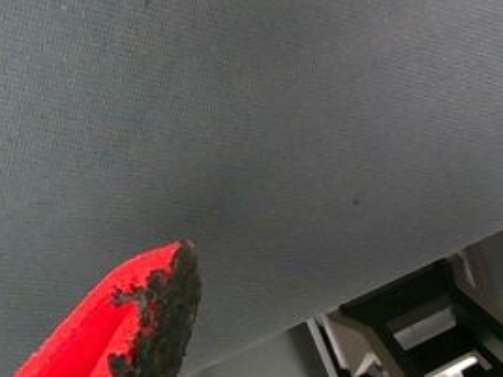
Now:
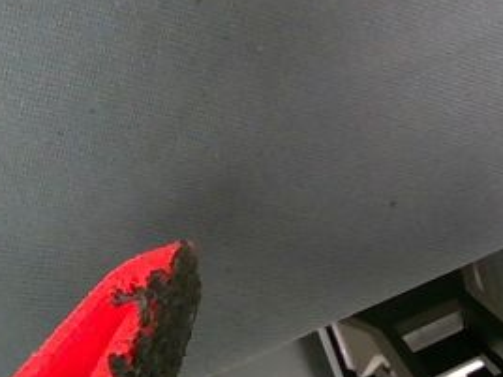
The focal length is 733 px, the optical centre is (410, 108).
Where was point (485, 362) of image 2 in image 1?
[477, 358]
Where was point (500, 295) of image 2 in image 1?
[492, 290]
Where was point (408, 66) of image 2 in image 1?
[365, 64]
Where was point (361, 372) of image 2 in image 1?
[354, 370]
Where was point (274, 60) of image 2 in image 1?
[228, 61]
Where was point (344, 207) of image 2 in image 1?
[306, 207]
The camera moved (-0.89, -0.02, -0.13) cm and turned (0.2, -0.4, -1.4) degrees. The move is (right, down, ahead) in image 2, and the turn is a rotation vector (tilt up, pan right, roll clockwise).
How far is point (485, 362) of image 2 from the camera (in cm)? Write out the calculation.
In image 1: (477, 358)
Lens distortion: small
Without the rotation = (477, 358) rotated by (-0.2, 0.4, 1.4) degrees = (476, 363)
Disparity in x = 476 - 485 = -9 px, too small to triangulate
Estimated depth ≈ 71.6 cm
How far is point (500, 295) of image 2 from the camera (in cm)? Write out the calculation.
In image 1: (492, 290)
Lens distortion: small
Without the rotation = (492, 290) rotated by (-0.2, 0.4, 1.4) degrees = (493, 295)
Disparity in x = 493 - 500 = -7 px, too small to triangulate
Estimated depth ≈ 92.7 cm
